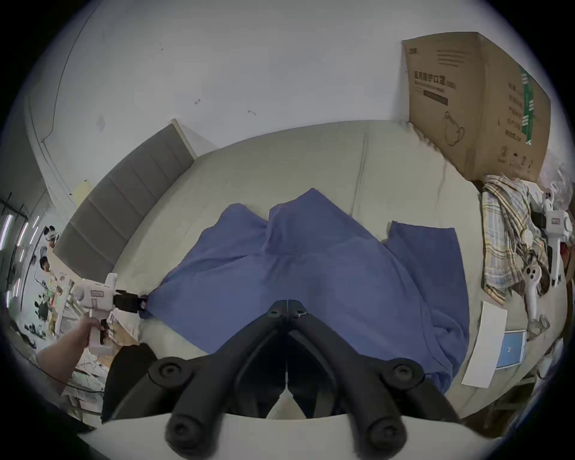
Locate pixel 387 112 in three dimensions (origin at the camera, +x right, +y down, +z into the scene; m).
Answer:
(0.555, -0.658, 0.692)

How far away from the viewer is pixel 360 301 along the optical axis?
0.755 feet

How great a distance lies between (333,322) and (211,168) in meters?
0.913

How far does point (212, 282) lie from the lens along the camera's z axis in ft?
1.091

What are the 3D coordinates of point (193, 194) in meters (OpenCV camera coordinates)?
(-0.424, -0.162, 0.679)

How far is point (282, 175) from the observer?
1.789ft

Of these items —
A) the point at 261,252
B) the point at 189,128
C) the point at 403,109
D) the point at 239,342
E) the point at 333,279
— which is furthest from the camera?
the point at 189,128

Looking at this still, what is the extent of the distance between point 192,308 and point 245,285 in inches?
5.49

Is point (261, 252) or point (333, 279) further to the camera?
point (261, 252)

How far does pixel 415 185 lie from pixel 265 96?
35.13 inches

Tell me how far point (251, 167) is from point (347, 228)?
0.496 m

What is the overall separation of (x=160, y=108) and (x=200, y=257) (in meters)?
1.319

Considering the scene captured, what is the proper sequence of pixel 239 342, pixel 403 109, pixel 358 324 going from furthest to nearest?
pixel 403 109, pixel 358 324, pixel 239 342

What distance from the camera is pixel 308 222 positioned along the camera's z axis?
36.0 cm

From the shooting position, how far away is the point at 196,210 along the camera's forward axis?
1.860 ft

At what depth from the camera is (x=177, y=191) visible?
79.5cm

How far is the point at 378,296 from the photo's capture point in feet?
0.736

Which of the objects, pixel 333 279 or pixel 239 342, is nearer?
pixel 239 342

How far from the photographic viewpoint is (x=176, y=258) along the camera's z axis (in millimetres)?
433

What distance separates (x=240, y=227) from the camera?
41.3 cm

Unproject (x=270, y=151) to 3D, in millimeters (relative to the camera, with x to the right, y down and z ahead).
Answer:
(-76, -361, 719)

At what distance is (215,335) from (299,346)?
272mm
